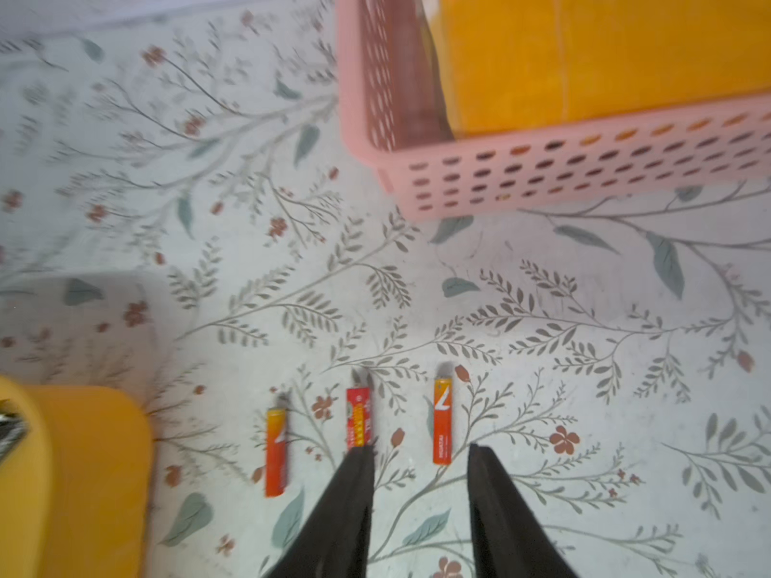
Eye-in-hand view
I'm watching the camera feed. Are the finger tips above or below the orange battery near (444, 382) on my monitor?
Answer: below
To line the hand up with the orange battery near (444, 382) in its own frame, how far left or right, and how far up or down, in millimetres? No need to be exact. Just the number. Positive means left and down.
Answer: [-13, 41]
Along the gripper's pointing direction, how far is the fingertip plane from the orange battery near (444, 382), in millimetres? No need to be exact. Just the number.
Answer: 78
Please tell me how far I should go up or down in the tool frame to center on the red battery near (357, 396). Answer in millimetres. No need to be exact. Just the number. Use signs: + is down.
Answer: 46
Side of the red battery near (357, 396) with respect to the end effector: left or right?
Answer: left
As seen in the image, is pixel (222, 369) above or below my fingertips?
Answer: above
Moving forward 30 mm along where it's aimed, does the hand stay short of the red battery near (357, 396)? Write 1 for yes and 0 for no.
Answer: 1
